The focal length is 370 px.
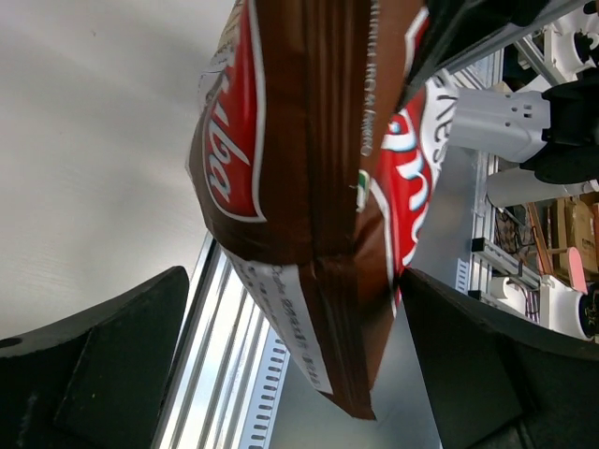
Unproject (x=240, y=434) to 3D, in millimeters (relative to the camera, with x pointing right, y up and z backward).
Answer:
(-69, -235, -411)

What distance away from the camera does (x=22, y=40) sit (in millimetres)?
345

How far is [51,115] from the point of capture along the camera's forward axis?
1.148ft

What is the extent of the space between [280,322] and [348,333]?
0.088 feet

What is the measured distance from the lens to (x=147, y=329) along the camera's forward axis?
10.7 cm

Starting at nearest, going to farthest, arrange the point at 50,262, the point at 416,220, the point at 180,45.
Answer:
the point at 416,220 → the point at 50,262 → the point at 180,45

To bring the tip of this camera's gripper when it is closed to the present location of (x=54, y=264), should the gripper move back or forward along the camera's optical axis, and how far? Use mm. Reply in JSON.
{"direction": "forward", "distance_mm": 186}

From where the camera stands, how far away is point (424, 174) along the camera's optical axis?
0.500 ft

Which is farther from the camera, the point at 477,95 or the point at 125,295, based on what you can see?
the point at 477,95

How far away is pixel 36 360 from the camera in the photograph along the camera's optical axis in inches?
2.45

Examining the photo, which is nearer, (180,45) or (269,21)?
(269,21)

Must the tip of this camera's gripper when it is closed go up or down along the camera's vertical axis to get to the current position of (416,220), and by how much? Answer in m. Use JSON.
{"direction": "up", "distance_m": 0.022}

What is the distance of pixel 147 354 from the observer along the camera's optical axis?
107mm

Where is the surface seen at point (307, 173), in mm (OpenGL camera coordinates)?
(2, 15, -98)

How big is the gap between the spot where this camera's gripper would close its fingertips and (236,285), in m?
0.300

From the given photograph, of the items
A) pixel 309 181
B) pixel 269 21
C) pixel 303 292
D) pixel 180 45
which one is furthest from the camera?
pixel 180 45

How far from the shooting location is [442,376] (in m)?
0.107

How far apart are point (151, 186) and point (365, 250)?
0.335 m

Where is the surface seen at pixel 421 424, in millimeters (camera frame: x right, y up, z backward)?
(196, -320, -588)

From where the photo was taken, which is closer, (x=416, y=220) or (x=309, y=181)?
(x=309, y=181)

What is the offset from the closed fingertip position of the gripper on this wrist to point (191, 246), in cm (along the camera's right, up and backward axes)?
(-12.2, -0.2, -26.3)

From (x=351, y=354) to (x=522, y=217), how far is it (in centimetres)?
135.2

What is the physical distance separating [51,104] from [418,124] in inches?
14.35

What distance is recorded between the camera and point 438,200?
721mm

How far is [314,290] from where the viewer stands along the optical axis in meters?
0.123

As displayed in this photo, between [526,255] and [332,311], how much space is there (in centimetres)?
139.2

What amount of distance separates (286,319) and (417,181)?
76 mm
